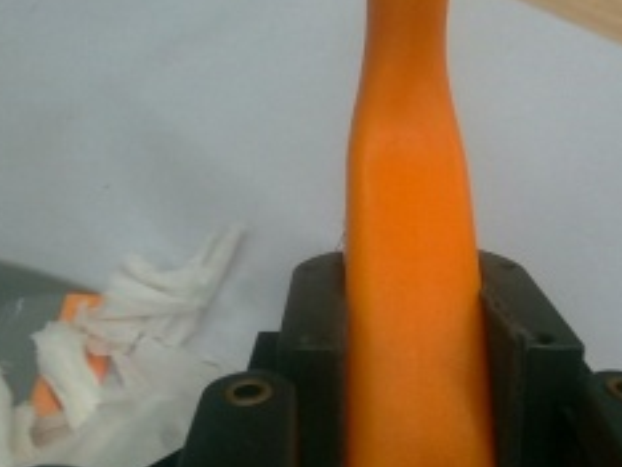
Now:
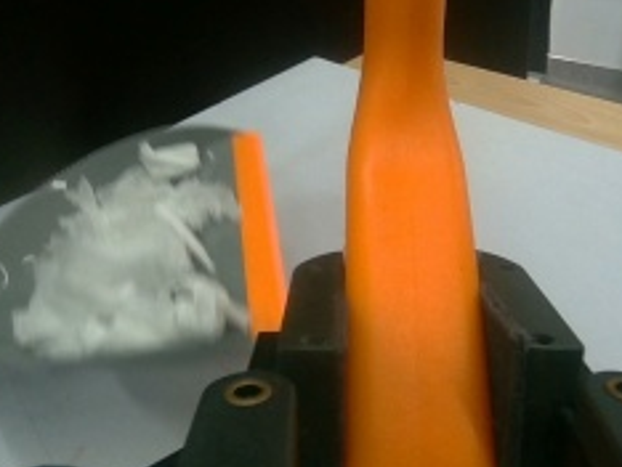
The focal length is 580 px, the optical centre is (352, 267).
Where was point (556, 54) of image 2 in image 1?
out of view
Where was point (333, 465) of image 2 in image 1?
on the gripper
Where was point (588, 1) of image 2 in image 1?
out of view
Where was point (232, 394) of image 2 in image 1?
on the gripper
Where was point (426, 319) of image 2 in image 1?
moved
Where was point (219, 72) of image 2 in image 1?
out of view
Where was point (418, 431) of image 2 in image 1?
moved
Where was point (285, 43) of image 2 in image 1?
out of view
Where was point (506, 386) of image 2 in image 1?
on the gripper
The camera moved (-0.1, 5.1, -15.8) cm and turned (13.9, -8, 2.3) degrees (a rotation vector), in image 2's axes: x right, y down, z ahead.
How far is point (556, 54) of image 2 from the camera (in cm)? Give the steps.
In image 1: out of view, so can't triangulate
Depth ≈ 180.2 cm
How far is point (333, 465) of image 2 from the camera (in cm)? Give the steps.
In image 1: it moves with the camera, so can't triangulate
Depth ≈ 7.9 cm
